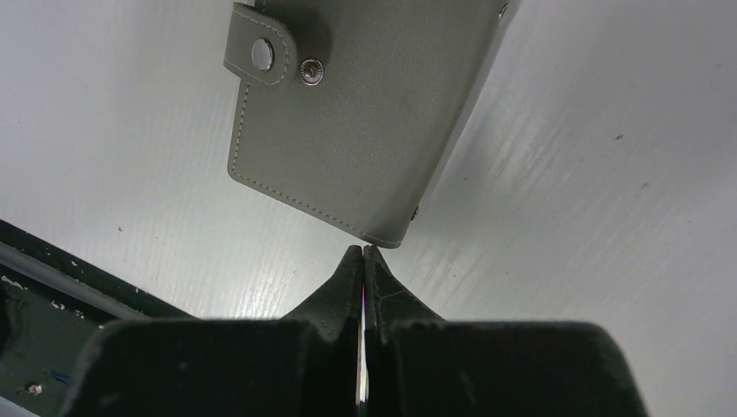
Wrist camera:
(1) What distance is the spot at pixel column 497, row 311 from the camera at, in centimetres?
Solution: 16.6 cm
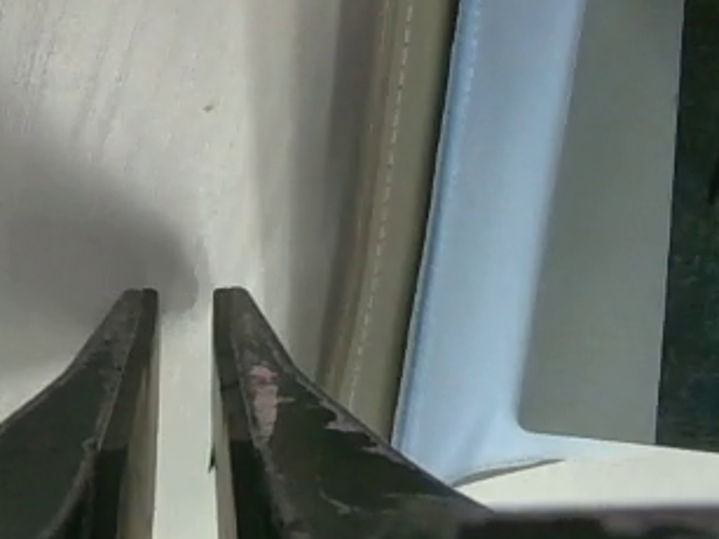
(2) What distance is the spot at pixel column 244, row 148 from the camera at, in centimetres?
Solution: 14.7 cm
